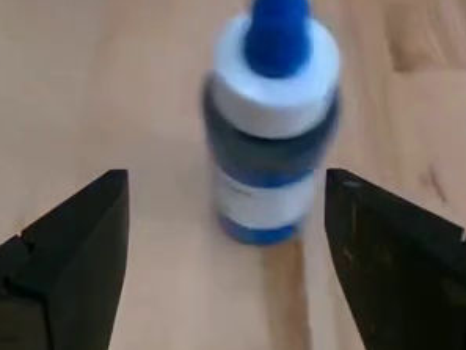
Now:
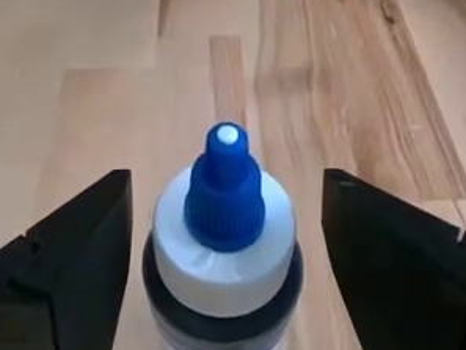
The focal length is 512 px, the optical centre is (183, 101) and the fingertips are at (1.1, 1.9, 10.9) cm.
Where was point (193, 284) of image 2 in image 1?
[246, 106]
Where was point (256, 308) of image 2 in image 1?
[298, 133]
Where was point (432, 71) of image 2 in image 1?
out of view
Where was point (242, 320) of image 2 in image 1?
[285, 143]
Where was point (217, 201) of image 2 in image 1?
[273, 33]
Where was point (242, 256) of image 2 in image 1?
[290, 84]
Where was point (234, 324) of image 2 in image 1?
[278, 146]
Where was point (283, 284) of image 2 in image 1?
[322, 114]
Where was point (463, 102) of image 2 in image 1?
out of view
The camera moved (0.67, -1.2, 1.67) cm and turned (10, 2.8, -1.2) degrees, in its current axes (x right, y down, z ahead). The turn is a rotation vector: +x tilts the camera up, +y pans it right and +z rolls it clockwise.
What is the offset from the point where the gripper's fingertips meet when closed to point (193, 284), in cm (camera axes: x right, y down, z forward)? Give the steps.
In image 1: (246, 106)
Lens distortion: small
Without the rotation = (246, 106) rotated by (-10, -2.8, 1.2) degrees = (220, 197)
Disparity in y = 197 − 284 = -87 px
Pixels from centre = 197 − 101 = 96 px
Depth = (focal length × move down − pixels from centre × move ahead) / disparity = (512 × (-1.2) − 96 × 1.67) / (-87) = (-614.4 − 160.32) / (-87) = -774.72 / (-87) = 8.9 cm
Right of the camera = (x − centre x) × depth / focal length = (193 − 183) × 8.9 / 512 = 0.2 cm
Down from the camera = (y − centre y) × depth / focal length = (284 − 101) × 8.9 / 512 = 3.2 cm
Offset = (right, down, depth) − fingertips = (0.2, 3.2, 8.9) − (1.1, 1.9, 10.9) = (-0.9, 1.3, -2.0) cm
Is that point where the fingertips would close? yes
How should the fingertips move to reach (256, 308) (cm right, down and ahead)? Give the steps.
In image 1: (298, 133)
Lens distortion: small
Without the rotation = (298, 133) rotated by (-10, -2.8, 1.2) degrees = (273, 226)
Disparity in y = 226 − 308 = -82 px
Pixels from centre = 226 − 101 = 125 px
Depth = (focal length × move down − pixels from centre × move ahead) / disparity = (512 × (-1.2) − 125 × 1.67) / (-82) = (-614.4 − 208.75) / (-82) = -823.15 / (-82) = 10.0 cm
Right of the camera = (x − centre x) × depth / focal length = (256 − 183) × 10.0 / 512 = 1.4 cm
Down from the camera = (y − centre y) × depth / focal length = (308 − 101) × 10.0 / 512 = 4.0 cm
Offset = (right, down, depth) − fingertips = (1.4, 4.0, 10.0) − (1.1, 1.9, 10.9) = (0.3, 2.1, -0.9) cm
Is that point where the fingertips would close? maybe
